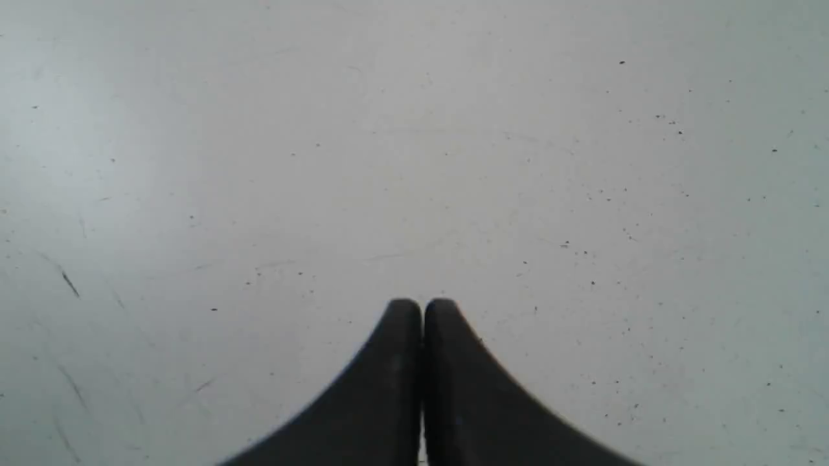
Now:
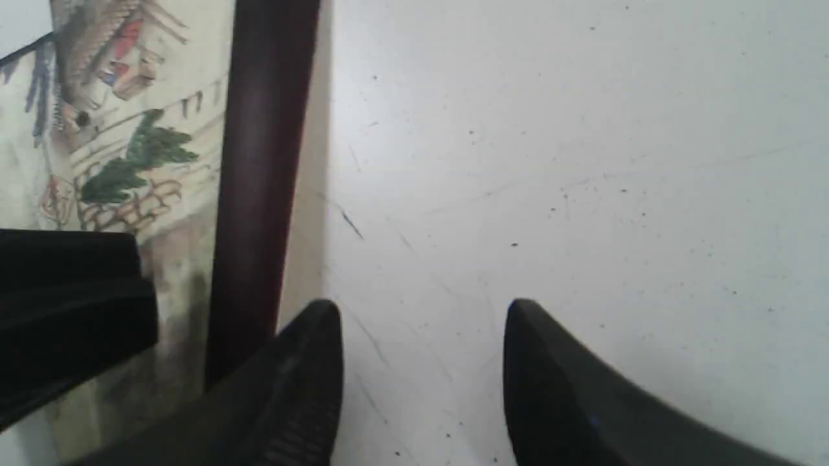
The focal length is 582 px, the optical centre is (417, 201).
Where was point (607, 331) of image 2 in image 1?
[272, 376]
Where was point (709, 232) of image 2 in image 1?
[349, 306]
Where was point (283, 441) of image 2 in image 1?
on the gripper
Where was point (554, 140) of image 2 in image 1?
[254, 230]
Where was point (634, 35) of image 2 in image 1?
[318, 164]
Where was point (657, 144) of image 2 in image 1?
[324, 242]
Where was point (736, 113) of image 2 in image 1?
[374, 228]
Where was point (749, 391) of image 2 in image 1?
hidden
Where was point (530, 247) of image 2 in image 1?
[224, 311]
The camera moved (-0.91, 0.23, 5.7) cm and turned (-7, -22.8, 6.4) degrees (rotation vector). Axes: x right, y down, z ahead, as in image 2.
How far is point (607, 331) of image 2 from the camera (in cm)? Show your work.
In image 1: (272, 376)
Lens distortion: small
Without the rotation = (272, 376) rotated by (7, 22.8, -6.4) degrees = (523, 300)
Shift in x = 523 - 607 = -84 px
Pixels from centre = 523 - 417 = 106 px
Depth = (focal length * move right - pixels from centre * move ahead) / shift = (582 * (-0.91) - 106 * 5.7) / (-84) = (-529.62 - 604.2) / (-84) = -1133.82 / (-84) = 13.5 cm
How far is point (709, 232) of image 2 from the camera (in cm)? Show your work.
In image 1: (349, 306)
Lens distortion: small
Without the rotation = (349, 306) rotated by (7, 22.8, -6.4) degrees = (593, 229)
Shift in x = 593 - 709 = -116 px
Pixels from centre = 593 - 417 = 176 px
Depth = (focal length * move right - pixels from centre * move ahead) / shift = (582 * (-0.91) - 176 * 5.7) / (-116) = (-529.62 - 1003.2) / (-116) = -1532.82 / (-116) = 13.2 cm
